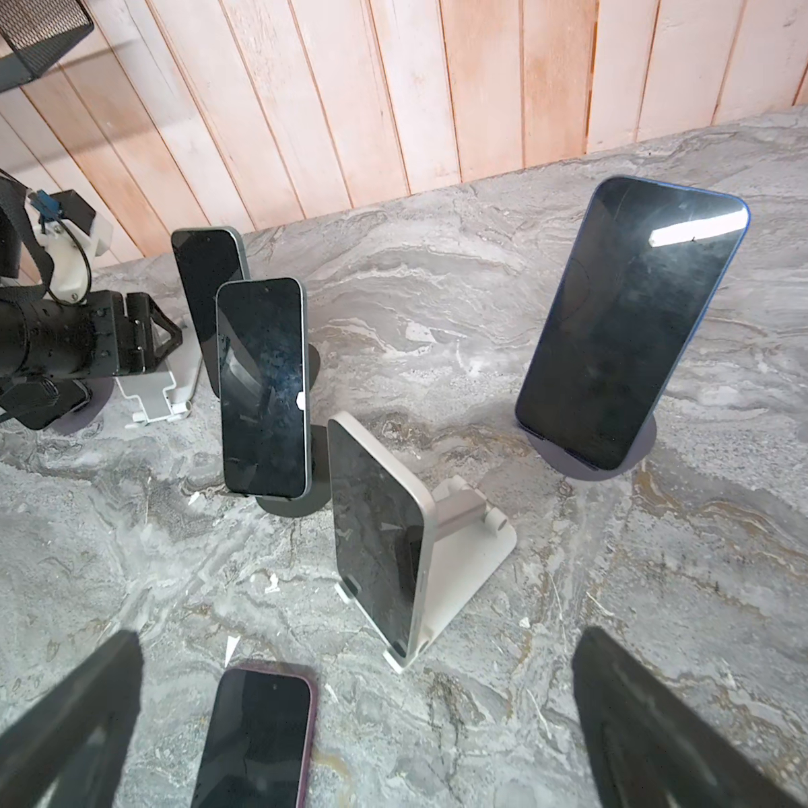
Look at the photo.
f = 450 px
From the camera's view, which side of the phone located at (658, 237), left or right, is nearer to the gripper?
left
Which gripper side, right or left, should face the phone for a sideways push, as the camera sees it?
right
